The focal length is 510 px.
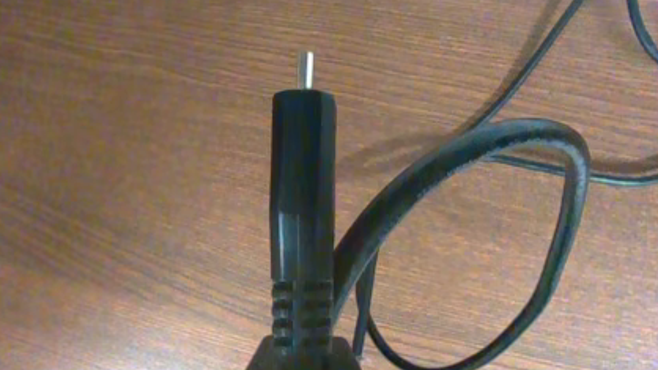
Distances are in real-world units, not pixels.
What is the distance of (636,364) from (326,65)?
28.2cm

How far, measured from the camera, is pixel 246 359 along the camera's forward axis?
366mm

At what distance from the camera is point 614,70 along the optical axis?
0.337 metres

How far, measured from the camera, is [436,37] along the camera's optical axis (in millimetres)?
360

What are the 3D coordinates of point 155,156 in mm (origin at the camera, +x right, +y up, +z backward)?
(-135, 22, -392)

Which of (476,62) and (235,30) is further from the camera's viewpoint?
(235,30)

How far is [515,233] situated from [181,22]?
293 millimetres

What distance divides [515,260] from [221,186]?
0.213 metres

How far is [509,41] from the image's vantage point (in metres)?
0.351

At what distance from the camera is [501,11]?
0.354m

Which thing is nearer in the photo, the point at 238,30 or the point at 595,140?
the point at 595,140

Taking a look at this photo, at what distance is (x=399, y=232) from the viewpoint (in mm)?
353

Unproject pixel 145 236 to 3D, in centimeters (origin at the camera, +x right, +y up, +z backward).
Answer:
(-14.1, -4.0, -38.8)

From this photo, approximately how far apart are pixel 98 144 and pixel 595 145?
364mm

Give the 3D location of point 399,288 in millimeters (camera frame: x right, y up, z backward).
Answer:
(48, -71, -351)

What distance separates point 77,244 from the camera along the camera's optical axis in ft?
1.308

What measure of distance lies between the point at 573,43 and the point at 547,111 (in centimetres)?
4.9

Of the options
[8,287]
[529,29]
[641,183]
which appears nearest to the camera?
[641,183]

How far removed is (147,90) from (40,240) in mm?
150

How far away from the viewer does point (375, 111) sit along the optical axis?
36.4cm

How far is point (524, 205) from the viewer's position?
340 mm

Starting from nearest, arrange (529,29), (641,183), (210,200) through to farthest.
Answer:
(641,183) < (529,29) < (210,200)

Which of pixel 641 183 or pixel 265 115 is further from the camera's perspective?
pixel 265 115
